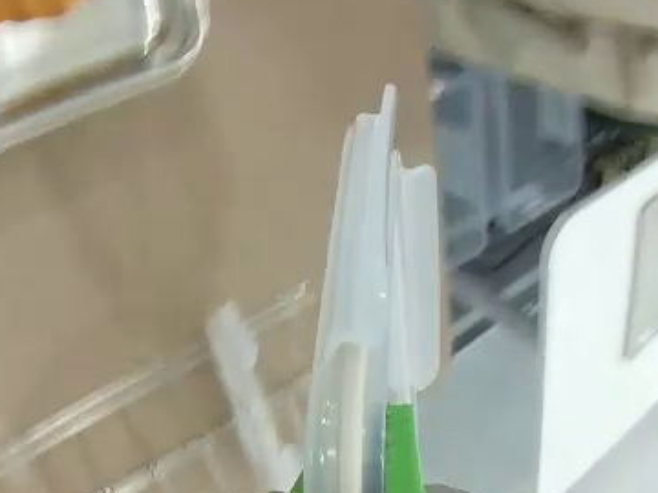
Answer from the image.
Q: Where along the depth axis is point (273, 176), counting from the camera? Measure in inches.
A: Maybe 20.4 inches.
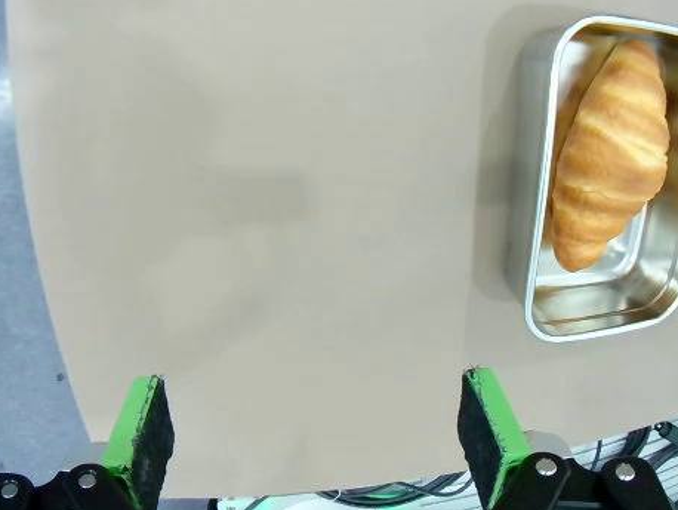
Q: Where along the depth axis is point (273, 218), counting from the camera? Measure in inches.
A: Maybe 12.0 inches.
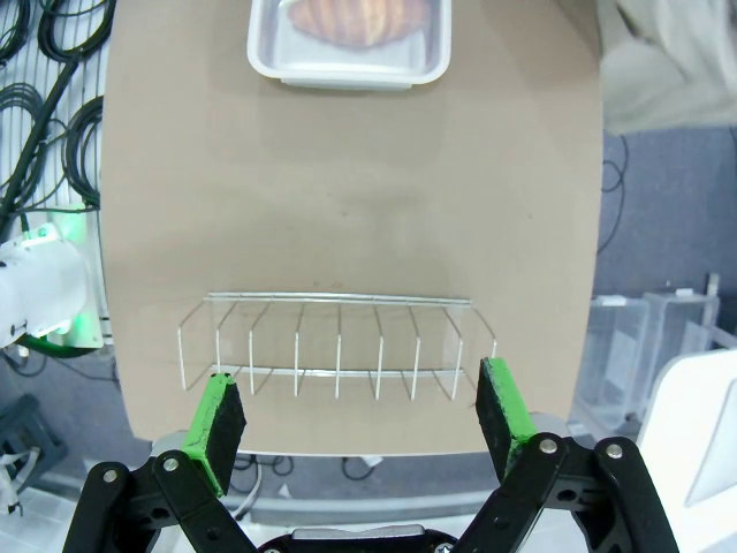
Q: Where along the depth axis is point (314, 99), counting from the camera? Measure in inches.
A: Maybe 16.2 inches.
